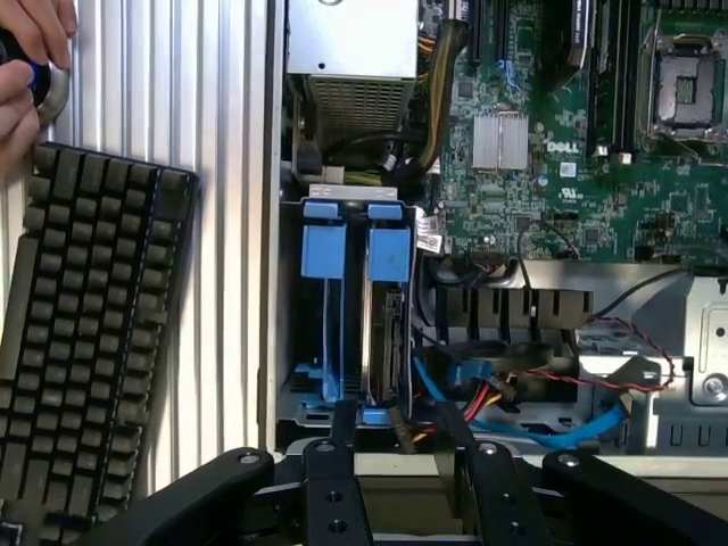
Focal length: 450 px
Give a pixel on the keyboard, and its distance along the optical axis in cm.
<92, 342>, 35.0 cm
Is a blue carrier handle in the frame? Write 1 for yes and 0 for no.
1
